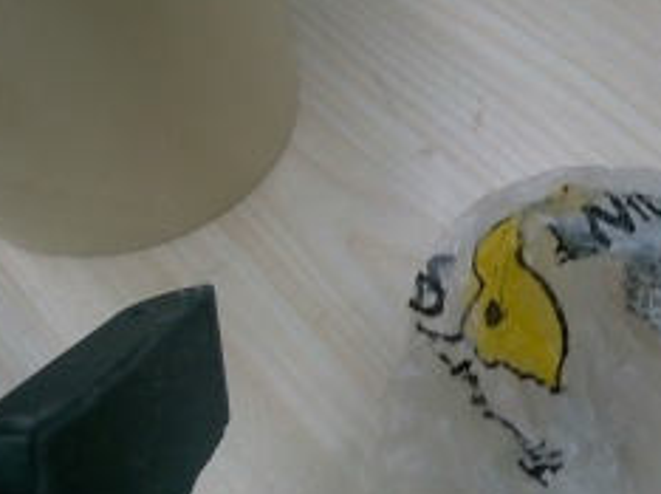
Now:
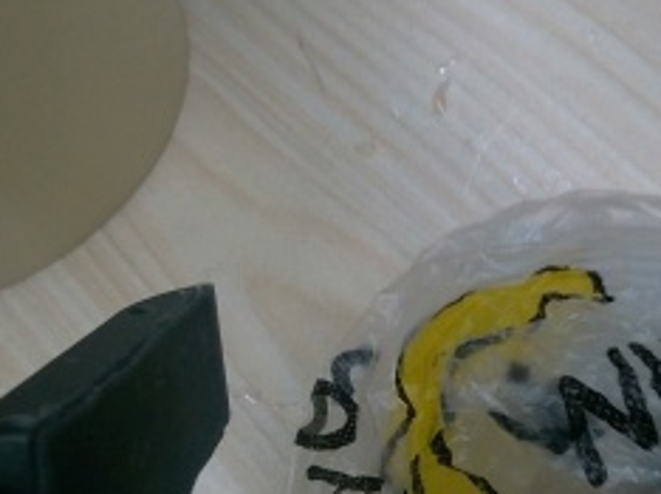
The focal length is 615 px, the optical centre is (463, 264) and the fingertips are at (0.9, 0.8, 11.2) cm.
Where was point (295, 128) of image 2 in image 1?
[376, 137]
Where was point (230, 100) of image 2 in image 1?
[329, 117]
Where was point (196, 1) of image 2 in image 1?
[304, 52]
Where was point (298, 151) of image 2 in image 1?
[378, 152]
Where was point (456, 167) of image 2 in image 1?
[488, 165]
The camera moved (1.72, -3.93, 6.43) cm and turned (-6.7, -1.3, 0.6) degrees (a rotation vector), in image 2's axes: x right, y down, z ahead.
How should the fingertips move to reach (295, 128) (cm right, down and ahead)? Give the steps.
Same point in image 1: (376, 137)
Lens distortion: small
Without the rotation = (376, 137) rotated by (6.7, 1.3, -0.6) degrees = (386, 61)
Parallax in x = 386 - 295 = 91 px
Pixels from centre = 386 - 463 = -77 px
Depth = (focal length * move right - pixels from centre * move ahead) / parallax = (615 * 1.72 - (-77) * 6.43) / 91 = (1057.8 - (-495.11)) / 91 = 1552.91 / 91 = 17.1 cm
Right of the camera = (x - centre x) * depth / focal length = (295 - 463) * 17.1 / 615 = -4.7 cm
Down from the camera = (y - centre y) * depth / focal length = (128 - 264) * 17.1 / 615 = -3.8 cm
From the fingertips = (right, down, depth) - fingertips = (-4.7, -3.8, 17.1) - (0.9, 0.8, 11.2) = (-5.6, -4.6, 5.9) cm
Is that point where the fingertips would close? no
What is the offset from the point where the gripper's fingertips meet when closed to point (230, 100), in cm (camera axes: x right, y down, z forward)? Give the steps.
Same point in image 1: (329, 117)
Lens distortion: small
Without the rotation = (329, 117) rotated by (6.7, 1.3, -0.6) degrees = (337, 41)
Parallax in x = 337 - 230 = 107 px
Pixels from centre = 337 - 463 = -126 px
Depth = (focal length * move right - pixels from centre * move ahead) / parallax = (615 * 1.72 - (-126) * 6.43) / 107 = (1057.8 - (-810.18)) / 107 = 1867.98 / 107 = 17.5 cm
Right of the camera = (x - centre x) * depth / focal length = (230 - 463) * 17.5 / 615 = -6.6 cm
Down from the camera = (y - centre y) * depth / focal length = (100 - 264) * 17.5 / 615 = -4.7 cm
From the fingertips = (right, down, depth) - fingertips = (-6.6, -4.7, 17.5) - (0.9, 0.8, 11.2) = (-7.5, -5.5, 6.3) cm
Is that point where the fingertips would close? no
